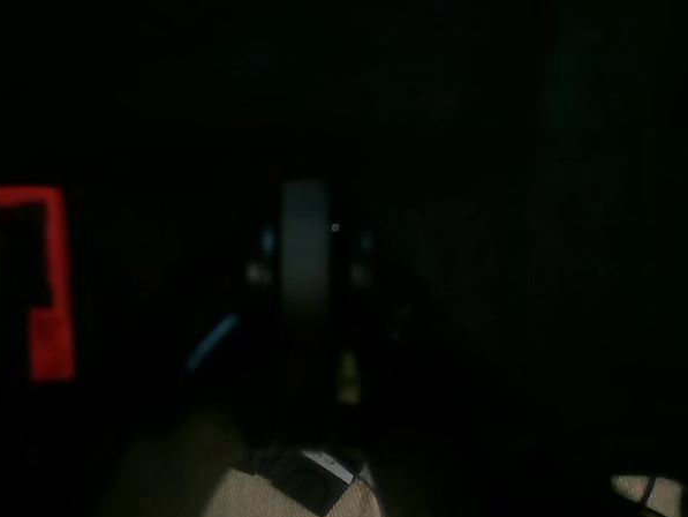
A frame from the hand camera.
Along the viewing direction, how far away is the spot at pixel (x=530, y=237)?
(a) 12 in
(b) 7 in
(b)
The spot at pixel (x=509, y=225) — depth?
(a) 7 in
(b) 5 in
(a)
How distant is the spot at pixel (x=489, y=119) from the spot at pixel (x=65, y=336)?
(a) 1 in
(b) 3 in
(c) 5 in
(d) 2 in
(c)
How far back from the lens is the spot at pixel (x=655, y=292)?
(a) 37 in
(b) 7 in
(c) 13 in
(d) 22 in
(b)
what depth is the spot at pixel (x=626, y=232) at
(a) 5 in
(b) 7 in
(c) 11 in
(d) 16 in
(b)
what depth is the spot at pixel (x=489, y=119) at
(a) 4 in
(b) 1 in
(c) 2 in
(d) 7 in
(d)
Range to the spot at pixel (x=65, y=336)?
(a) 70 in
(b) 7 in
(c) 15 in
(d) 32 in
(b)
